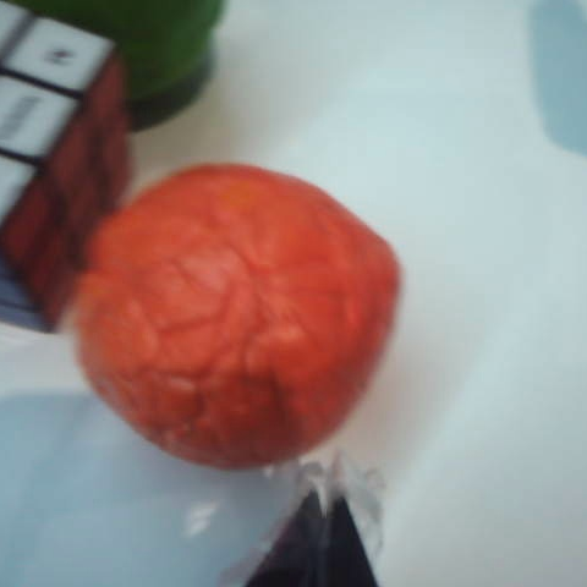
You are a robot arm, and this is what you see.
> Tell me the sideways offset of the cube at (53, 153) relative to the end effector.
It's 58 mm left.
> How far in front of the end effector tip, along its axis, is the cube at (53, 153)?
About 49 mm, forward only.
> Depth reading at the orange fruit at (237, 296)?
Somewhere near 103 mm.
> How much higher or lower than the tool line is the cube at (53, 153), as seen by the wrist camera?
49 mm up in the wrist view.
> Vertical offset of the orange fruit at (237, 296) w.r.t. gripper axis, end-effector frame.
Go 29 mm up.
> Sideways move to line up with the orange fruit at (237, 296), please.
It comes to 17 mm left.
